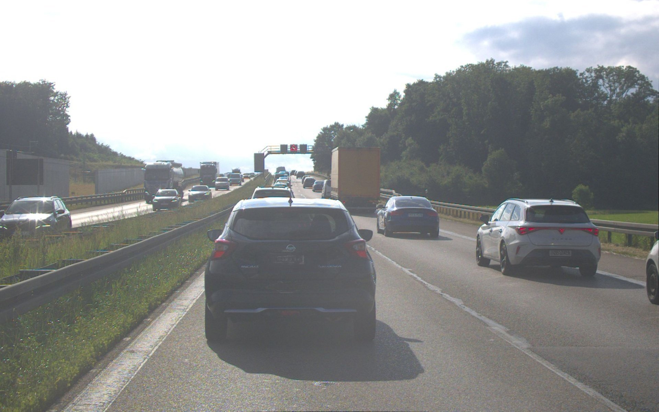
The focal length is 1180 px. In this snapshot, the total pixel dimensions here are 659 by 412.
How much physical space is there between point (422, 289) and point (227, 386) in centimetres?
965

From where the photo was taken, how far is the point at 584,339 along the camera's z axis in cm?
1247

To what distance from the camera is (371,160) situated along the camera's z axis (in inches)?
2785

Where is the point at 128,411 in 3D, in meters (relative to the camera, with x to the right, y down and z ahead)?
(-1.39, 1.46, 8.24)

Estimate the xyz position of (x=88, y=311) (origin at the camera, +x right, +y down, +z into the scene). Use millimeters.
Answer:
(-2526, 1152, 12425)

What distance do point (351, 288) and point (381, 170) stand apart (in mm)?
59514

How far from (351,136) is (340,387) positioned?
61.6 meters

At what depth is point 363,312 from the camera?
11.4m

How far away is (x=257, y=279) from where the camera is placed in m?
11.3

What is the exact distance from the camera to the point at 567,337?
1264 cm

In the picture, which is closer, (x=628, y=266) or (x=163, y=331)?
(x=163, y=331)

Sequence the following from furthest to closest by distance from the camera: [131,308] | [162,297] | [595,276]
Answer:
[595,276] > [162,297] > [131,308]

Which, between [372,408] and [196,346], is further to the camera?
[196,346]

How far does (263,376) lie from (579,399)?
104 inches

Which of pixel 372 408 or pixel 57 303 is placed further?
pixel 57 303

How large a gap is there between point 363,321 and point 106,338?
8.28 feet

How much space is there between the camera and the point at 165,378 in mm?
9711

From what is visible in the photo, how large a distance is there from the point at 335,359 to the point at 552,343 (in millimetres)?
2509

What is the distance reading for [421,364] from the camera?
10.6 metres

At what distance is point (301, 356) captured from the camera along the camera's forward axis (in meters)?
11.0

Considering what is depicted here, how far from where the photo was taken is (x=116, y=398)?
8783 millimetres

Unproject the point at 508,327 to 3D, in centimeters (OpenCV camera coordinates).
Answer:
(209, 143, 1355)

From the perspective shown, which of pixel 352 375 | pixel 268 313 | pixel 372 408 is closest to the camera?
pixel 372 408
